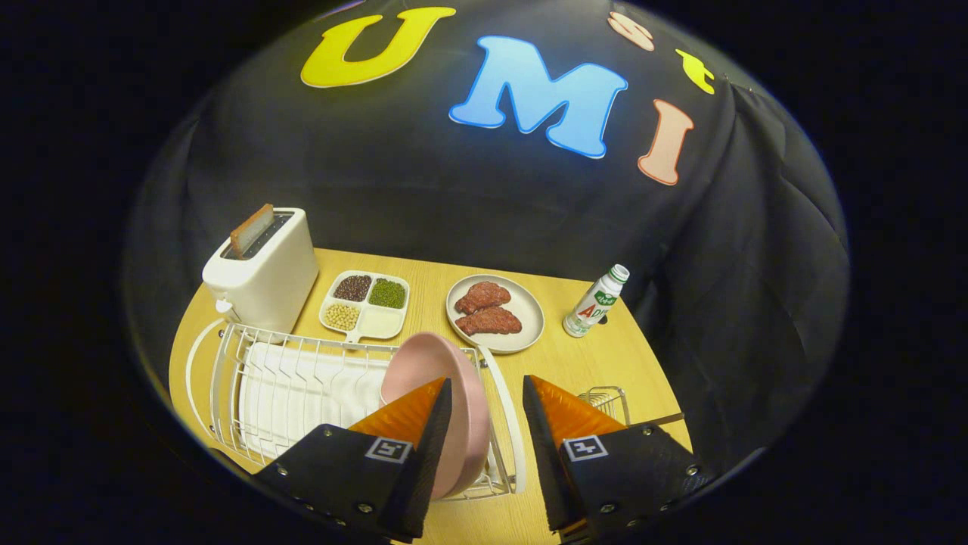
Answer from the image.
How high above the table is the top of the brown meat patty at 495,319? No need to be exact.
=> 1 inch
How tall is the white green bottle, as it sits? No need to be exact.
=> 7 inches
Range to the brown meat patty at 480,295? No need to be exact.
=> 19 inches
